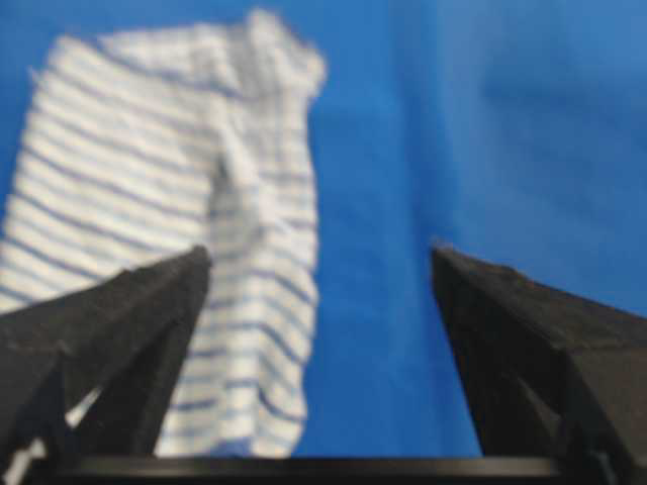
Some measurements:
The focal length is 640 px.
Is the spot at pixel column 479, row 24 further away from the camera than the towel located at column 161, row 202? Yes.
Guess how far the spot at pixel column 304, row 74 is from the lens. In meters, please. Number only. 0.430
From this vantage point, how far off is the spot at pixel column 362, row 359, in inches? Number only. 14.7
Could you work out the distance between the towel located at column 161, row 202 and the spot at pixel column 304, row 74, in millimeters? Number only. 130
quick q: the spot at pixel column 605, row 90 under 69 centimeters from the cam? Yes.
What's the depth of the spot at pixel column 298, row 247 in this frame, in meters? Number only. 0.385
